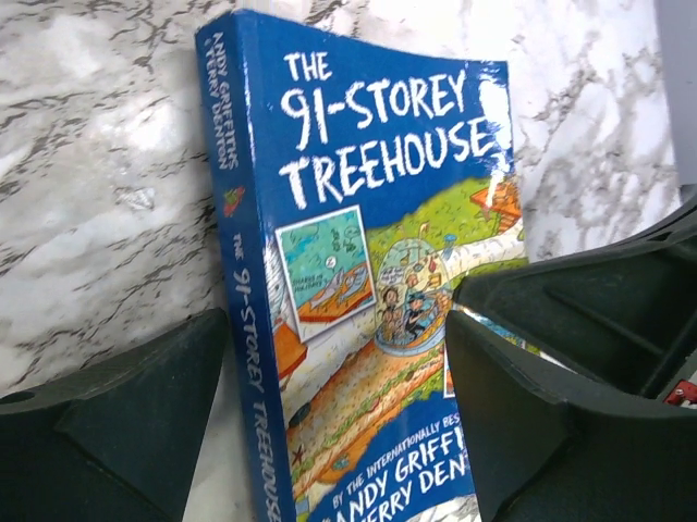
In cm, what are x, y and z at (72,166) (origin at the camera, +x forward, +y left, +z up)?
(12.4, 8.2, 2.9)

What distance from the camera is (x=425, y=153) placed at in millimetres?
171

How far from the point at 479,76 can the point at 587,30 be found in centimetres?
20.3

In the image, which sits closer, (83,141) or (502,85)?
(83,141)

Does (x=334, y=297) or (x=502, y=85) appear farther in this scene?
(x=502, y=85)

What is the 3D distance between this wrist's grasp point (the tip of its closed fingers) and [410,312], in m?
0.04

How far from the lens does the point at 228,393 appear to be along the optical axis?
6.21 inches

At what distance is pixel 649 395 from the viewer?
0.523 ft

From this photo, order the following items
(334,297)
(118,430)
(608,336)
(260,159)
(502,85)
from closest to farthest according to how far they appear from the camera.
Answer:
1. (118,430)
2. (260,159)
3. (334,297)
4. (608,336)
5. (502,85)

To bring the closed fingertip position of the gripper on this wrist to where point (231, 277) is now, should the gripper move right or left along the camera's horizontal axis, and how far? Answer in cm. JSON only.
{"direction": "left", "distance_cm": 3.3}

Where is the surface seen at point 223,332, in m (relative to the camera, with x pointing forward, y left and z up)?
(0.147, 0.044, -0.023)

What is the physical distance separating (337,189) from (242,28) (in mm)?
55

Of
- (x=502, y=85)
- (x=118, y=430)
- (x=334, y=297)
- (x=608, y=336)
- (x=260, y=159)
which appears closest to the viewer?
(x=118, y=430)

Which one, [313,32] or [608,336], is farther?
[608,336]

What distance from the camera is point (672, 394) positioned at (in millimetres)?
157

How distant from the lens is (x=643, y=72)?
15.40 inches

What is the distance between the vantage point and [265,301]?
13.0cm

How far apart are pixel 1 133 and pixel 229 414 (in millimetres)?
113

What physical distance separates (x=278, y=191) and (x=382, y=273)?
5.3 cm

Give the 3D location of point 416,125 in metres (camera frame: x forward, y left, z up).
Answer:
(0.167, -0.025, 0.055)

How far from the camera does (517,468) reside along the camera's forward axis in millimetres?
84

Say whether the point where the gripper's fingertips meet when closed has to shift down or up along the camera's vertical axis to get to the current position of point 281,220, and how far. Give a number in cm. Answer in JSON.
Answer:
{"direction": "up", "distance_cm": 3.3}

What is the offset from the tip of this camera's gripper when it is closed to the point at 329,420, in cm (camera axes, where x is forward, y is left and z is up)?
(0.0, 0.1, -3.5)

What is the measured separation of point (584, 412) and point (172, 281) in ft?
0.41

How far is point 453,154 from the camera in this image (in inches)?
7.13

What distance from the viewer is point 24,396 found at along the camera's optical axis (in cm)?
7.7

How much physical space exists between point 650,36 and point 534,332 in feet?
1.26
